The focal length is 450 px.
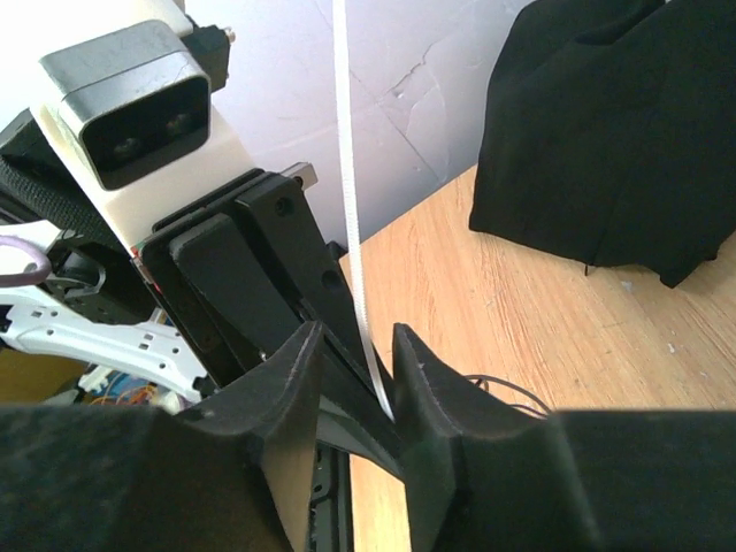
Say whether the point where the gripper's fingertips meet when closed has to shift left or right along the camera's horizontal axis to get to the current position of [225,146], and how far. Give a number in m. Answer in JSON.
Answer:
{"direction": "left", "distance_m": 0.049}

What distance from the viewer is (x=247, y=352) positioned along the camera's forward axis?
0.184 metres

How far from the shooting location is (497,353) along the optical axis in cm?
42.6

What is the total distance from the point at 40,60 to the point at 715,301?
1.329 feet

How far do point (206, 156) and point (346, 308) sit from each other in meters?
0.077

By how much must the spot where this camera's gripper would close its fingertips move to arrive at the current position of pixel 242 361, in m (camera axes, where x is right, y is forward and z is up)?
(-0.047, 0.035, -0.016)

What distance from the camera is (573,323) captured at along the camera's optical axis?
391mm

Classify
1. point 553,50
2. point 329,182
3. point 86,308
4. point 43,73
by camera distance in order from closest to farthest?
point 43,73 < point 86,308 < point 553,50 < point 329,182

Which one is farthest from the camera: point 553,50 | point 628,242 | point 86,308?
point 553,50

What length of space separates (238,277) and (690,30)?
388 mm

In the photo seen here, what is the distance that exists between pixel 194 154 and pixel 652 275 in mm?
361

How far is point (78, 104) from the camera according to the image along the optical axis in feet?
0.390

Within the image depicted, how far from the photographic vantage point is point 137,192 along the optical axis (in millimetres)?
156

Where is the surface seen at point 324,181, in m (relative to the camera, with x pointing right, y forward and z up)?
(-0.069, 0.686, 0.148)

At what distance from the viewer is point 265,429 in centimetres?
6.3

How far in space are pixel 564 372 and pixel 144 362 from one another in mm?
379

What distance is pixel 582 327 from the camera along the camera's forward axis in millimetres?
383

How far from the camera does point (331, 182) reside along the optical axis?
2.259 feet

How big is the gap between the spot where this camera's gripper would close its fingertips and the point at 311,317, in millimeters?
28

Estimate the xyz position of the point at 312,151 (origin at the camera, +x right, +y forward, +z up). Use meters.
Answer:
(-0.084, 0.651, 0.184)

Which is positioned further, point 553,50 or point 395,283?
point 395,283

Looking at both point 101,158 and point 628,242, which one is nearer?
point 101,158

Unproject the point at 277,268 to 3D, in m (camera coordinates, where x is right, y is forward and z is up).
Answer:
(-0.035, 0.170, 0.004)

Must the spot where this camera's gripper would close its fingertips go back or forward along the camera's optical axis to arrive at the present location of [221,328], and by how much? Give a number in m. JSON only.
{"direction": "forward", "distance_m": 0.025}

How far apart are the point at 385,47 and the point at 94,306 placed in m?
0.462

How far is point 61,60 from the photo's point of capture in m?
0.121
